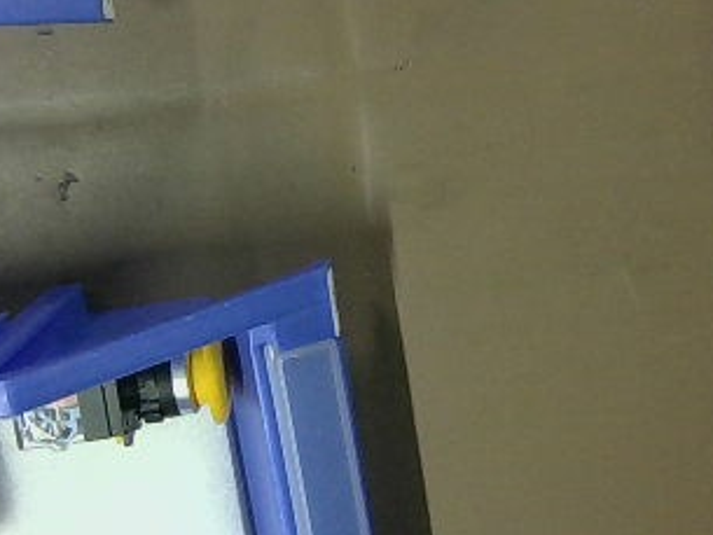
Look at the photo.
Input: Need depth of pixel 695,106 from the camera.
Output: approx. 43.6 cm
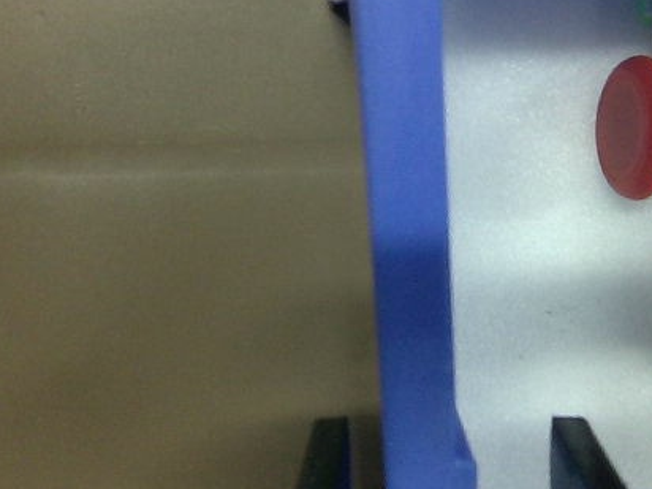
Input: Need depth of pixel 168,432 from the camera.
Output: approx. 26.3 cm
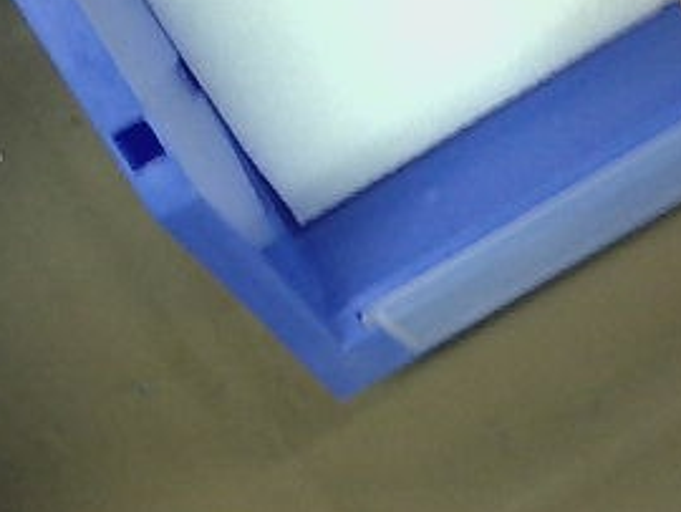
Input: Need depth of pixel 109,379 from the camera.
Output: approx. 40.6 cm
